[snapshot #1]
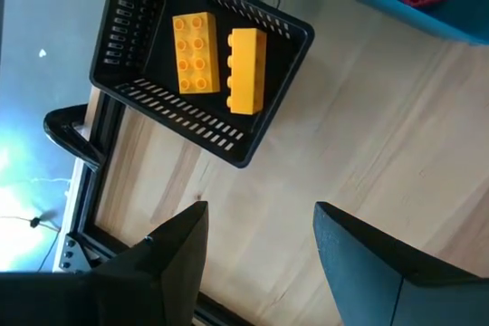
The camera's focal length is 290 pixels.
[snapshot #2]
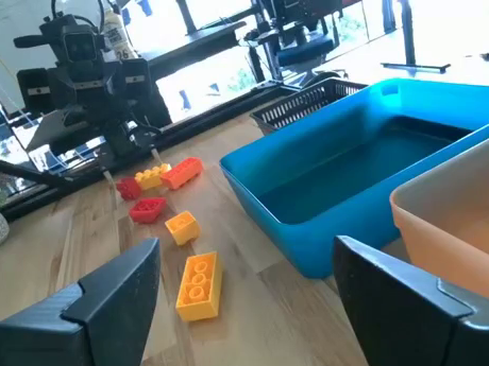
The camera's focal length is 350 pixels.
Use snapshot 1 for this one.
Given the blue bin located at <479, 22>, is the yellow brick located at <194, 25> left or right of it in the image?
left
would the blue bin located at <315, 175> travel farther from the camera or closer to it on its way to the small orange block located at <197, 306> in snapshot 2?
closer
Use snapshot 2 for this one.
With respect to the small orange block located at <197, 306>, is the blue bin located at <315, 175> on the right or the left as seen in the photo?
right
